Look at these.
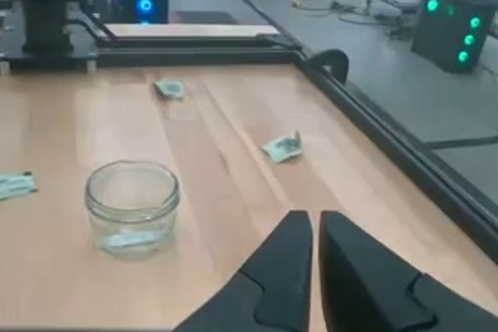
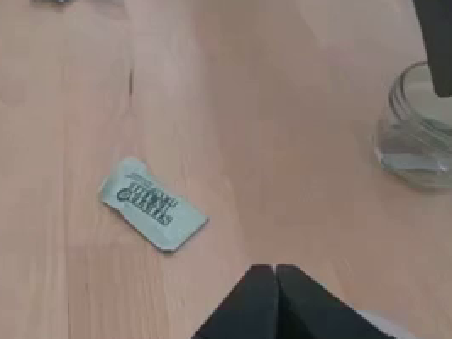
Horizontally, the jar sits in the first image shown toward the left.
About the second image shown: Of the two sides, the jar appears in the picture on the right.
